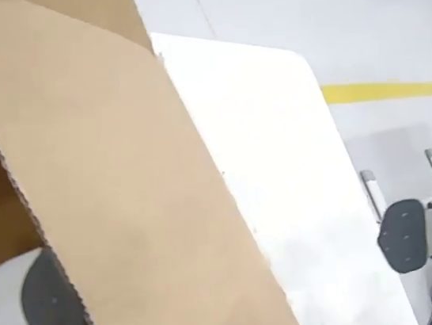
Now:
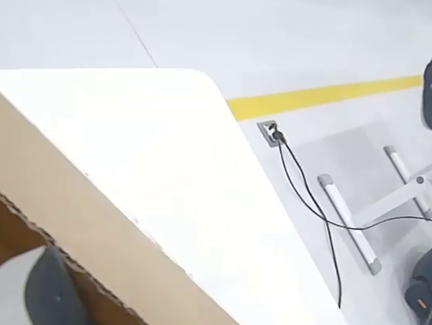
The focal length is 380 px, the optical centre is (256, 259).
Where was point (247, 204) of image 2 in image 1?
[331, 183]
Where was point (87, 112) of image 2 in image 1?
[206, 80]
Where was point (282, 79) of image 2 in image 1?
[334, 72]
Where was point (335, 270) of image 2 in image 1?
hidden
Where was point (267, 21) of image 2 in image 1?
[325, 12]
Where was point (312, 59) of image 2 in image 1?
[364, 55]
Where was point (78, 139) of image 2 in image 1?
[199, 105]
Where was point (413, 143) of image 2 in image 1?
out of view
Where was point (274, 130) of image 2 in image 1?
hidden
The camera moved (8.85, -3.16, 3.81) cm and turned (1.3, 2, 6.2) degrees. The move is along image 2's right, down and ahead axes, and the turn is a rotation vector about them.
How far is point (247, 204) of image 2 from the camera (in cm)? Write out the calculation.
Same point in image 1: (331, 183)
Lens distortion: small
Without the rotation = (331, 183) rotated by (-1.3, -2, -6.2) degrees = (309, 185)
Parallax in x = 309 - 247 = 62 px
Pixels from centre = 309 - 256 = 53 px
Depth = (focal length × move right - pixels from centre × move ahead) / parallax = (380 × 8.85 - 53 × 3.81) / 62 = (3363 - 201.93) / 62 = 3161.07 / 62 = 51.0 cm
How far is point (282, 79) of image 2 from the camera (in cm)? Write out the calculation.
Same point in image 1: (334, 72)
Lens distortion: small
Without the rotation = (334, 72) rotated by (-1.3, -2, -6.2) degrees = (300, 77)
Parallax in x = 300 - 282 = 18 px
Pixels from centre = 300 - 256 = 44 px
Depth = (focal length × move right - pixels from centre × move ahead) / parallax = (380 × 8.85 - 44 × 3.81) / 18 = (3363 - 167.64) / 18 = 3195.36 / 18 = 177.5 cm
